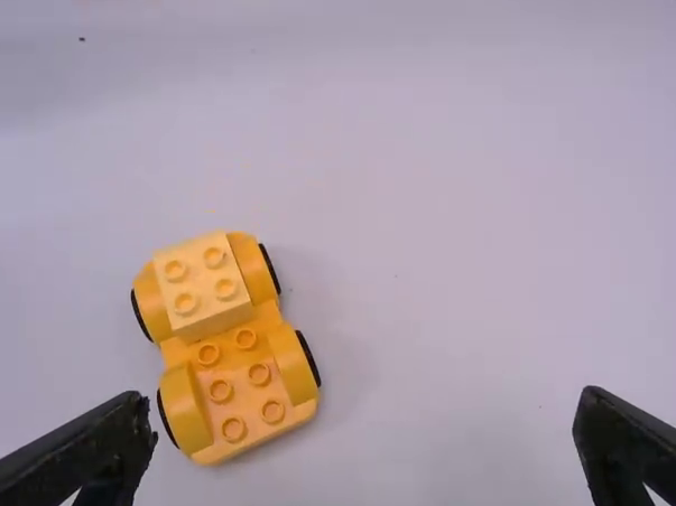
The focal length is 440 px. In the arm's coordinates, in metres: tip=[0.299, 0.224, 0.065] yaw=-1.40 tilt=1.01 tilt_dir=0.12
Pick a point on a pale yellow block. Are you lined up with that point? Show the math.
Pale yellow block: pixel (203, 286)
Where the gripper would land, going straight down: (346, 467)
Gap right in the picture ≈ -0.060 m
Gap up in the picture ≈ 0.062 m
Picture right, in the arm's axes = (cos(yaw), sin(yaw)) = (cos(-1.40), sin(-1.40)) = (0.170, -0.985)
Picture up, in the arm's axes = (-sin(yaw), cos(yaw)) = (0.985, 0.170)
Move = gap right × picture right + gap up × picture up = -0.060 × (0.170, -0.985) + 0.062 × (0.985, 0.170) = (0.051, 0.070) m
New position = tip + move = (0.299, 0.224) + (0.051, 0.070) = (0.350, 0.294) m
Length of the move = √(0.051² + 0.070²) = 0.087 m
Lined up (within 0.02 m)? 0.087 ≥ 0.02, so no
